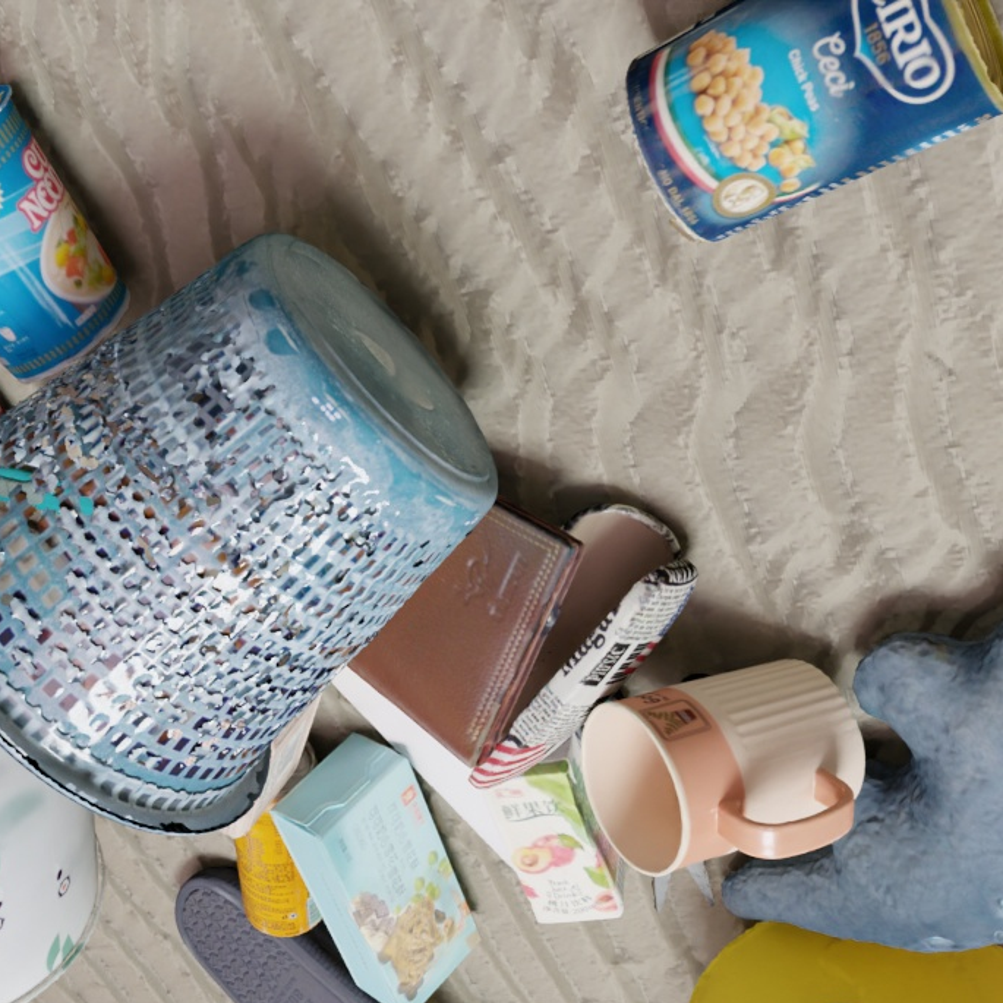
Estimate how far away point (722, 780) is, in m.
0.585
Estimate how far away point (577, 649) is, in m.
0.619
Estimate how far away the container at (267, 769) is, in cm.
76.6
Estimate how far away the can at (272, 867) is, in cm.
86.1
